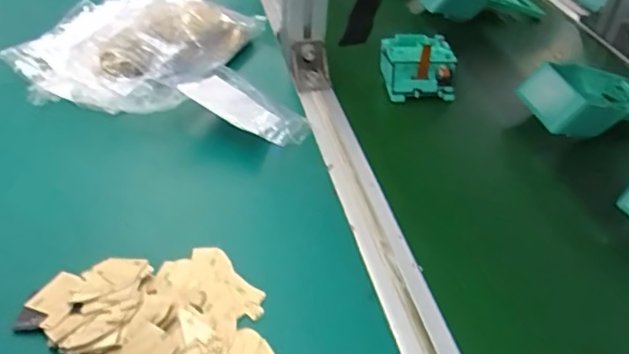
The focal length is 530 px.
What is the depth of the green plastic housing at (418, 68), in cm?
59.5
